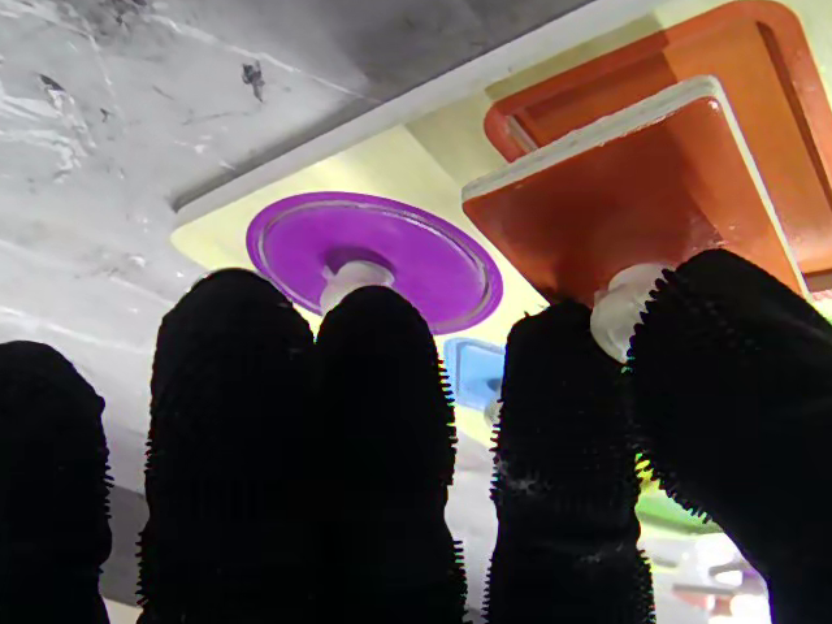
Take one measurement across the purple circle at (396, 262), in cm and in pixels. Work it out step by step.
True size ≈ 4.8 cm
Endpoints: (248, 236), (501, 282)
Apparent size = √((501 − 248)² + (282 − 236)²) = 257 px
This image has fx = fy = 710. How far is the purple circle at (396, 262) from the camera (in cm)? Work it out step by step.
Depth = focal length × true size ÷ apparent size = 710 × 4.8 ÷ 257 = 13.3 cm
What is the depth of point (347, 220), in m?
0.123
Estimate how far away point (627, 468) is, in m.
0.108
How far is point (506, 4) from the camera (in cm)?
8.3
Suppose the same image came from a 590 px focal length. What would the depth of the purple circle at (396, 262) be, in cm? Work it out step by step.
Depth = focal length × true size ÷ apparent size = 590 × 4.8 ÷ 257 = 11.0 cm
